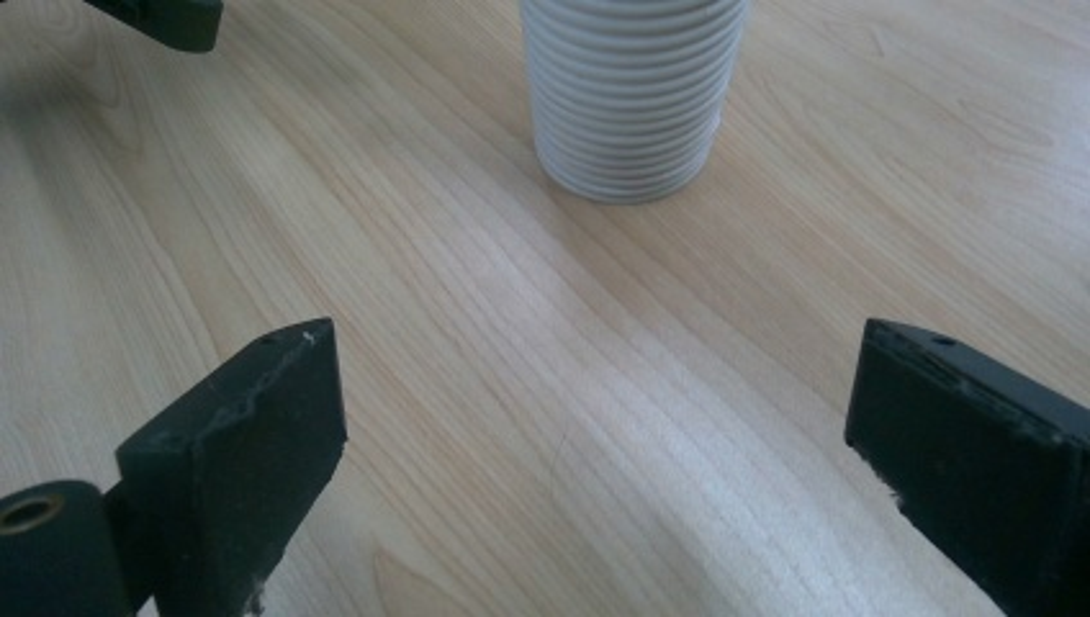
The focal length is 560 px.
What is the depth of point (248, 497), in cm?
6.6
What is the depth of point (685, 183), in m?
0.216
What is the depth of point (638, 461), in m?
0.170
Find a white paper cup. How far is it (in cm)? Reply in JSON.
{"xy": [631, 57], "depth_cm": 15.8}
